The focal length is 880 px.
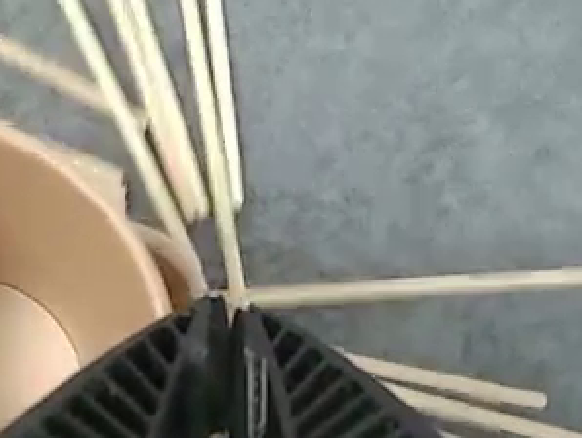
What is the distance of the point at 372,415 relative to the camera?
0.109 m

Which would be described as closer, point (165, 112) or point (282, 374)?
point (282, 374)

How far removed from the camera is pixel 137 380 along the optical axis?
114mm

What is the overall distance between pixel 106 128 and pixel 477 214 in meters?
0.153

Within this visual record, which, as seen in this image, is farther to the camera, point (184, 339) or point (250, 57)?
point (250, 57)

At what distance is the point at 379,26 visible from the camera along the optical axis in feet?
1.237

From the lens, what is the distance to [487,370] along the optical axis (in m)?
0.348

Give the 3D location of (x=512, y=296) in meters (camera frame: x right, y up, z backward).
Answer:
(0.089, -0.031, -0.359)

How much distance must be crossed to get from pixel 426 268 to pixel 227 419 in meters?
0.234

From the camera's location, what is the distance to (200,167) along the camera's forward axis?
33.9cm

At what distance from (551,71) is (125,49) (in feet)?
0.615

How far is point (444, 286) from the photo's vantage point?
352 millimetres

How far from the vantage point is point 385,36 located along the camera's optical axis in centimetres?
37.7

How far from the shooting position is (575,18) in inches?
15.96

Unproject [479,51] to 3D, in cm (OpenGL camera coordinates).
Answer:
(8.3, 7.3, -38.7)

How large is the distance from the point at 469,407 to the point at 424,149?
0.104 meters

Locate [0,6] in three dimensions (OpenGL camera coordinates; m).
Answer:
(-0.111, 0.081, -0.334)

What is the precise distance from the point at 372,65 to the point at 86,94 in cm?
11.9

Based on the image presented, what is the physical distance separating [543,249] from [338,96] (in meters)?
0.105

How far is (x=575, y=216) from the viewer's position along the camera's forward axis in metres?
0.377
